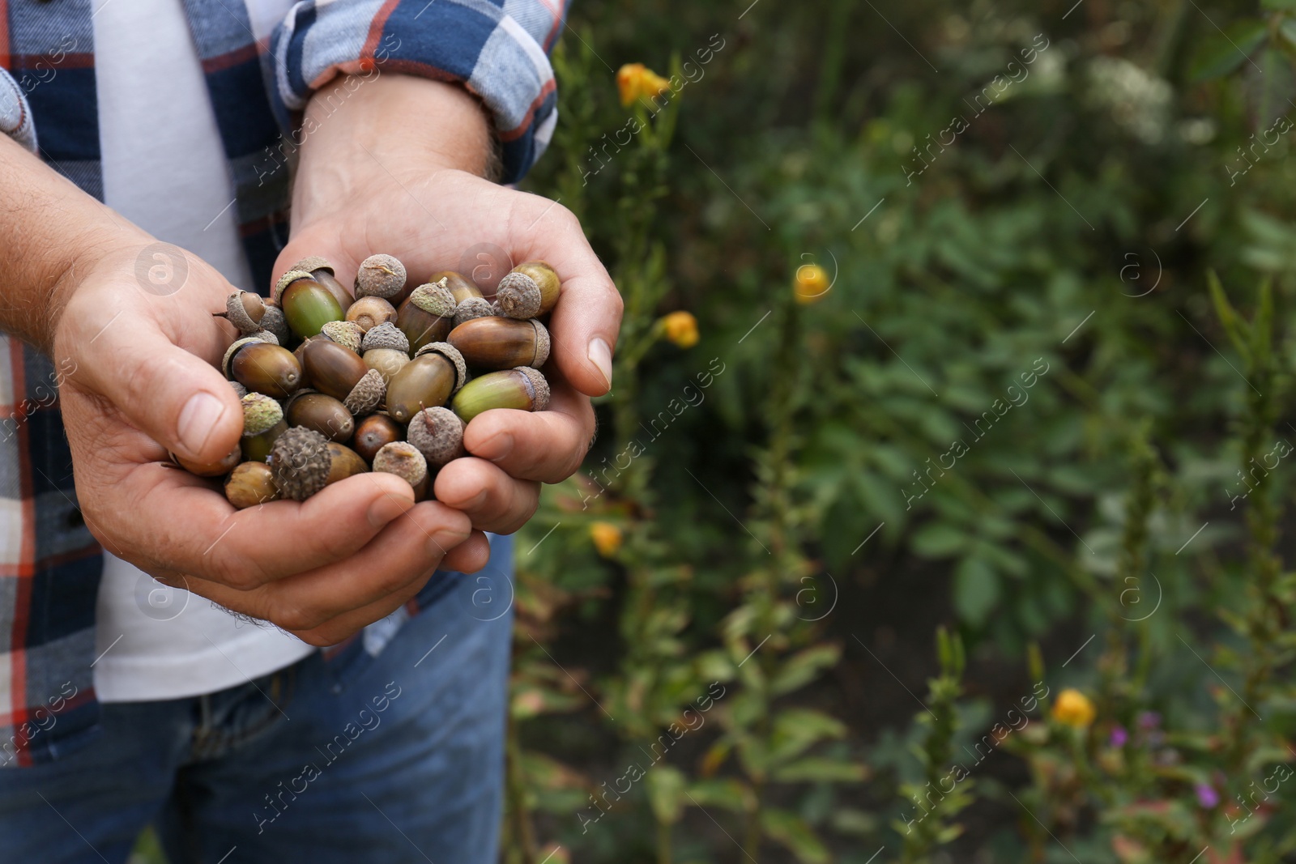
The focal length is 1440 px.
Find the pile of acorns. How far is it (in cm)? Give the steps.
Pixel: (376, 372)
Opposite edges: (176, 460), (557, 297)
Span in pixels = √((557 − 176)² + (460 − 297)²) = 414 px
True span ≈ 12.1 cm
Distance from the camera = focal length × true span / span in pixels = 1440 × 12.1 / 414 = 42.1 cm
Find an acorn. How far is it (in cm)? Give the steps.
Pixel: (502, 342)
Opposite edges: (446, 339), (548, 345)
Span in pixels = √((548 − 446)² + (345 − 339)²) = 102 px
True span ≈ 3.0 cm
Distance from the camera = focal length × true span / span in pixels = 1440 × 3.0 / 102 = 42.4 cm
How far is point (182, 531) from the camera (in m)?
0.377
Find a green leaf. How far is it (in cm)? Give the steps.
Pixel: (820, 771)
Opposite edges: (774, 771), (867, 771)
Span in pixels = 867 − 774 = 93 px
True span ≈ 4.0 cm
Distance from the camera = focal length × true span / span in pixels = 1440 × 4.0 / 93 = 61.9 cm
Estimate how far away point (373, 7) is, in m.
0.452
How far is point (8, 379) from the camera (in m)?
0.426
